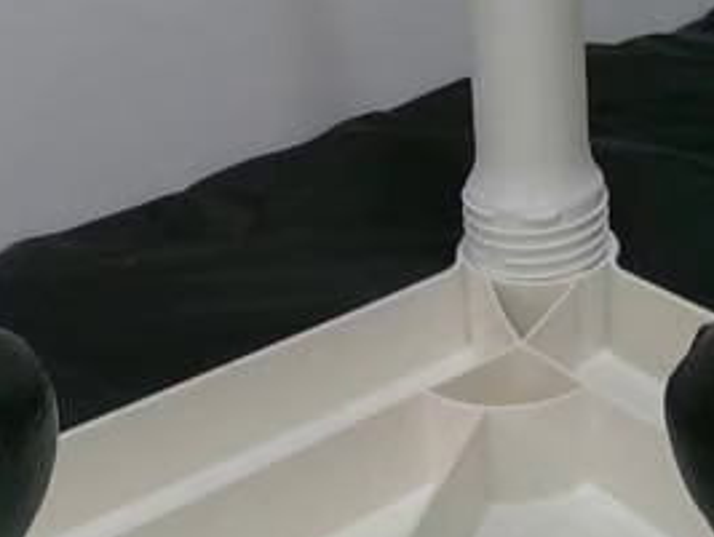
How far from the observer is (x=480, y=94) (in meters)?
0.350

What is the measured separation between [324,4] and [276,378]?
286 millimetres

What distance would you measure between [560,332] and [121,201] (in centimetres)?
26.9

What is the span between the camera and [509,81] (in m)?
0.344

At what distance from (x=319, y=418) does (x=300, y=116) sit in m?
0.260

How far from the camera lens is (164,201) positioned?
0.550 meters

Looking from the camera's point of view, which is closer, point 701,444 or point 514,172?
point 701,444

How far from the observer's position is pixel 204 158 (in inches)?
22.48

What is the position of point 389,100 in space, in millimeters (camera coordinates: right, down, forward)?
(17, -95, 617)

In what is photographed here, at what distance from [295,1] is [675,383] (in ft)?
1.613

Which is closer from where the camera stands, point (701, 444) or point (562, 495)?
point (701, 444)

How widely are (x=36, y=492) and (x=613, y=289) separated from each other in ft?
0.972

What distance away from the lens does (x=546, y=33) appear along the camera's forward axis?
0.339m

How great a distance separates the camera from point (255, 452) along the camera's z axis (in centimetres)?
35.8

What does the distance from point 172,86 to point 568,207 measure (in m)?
0.260

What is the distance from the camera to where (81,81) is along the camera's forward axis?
530mm

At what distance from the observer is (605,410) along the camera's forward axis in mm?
364

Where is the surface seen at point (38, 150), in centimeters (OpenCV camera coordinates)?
(-15.7, -5.8, 53.0)

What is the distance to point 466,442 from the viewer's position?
348 mm

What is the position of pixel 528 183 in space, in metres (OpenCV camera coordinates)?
(0.055, -0.028, 0.357)
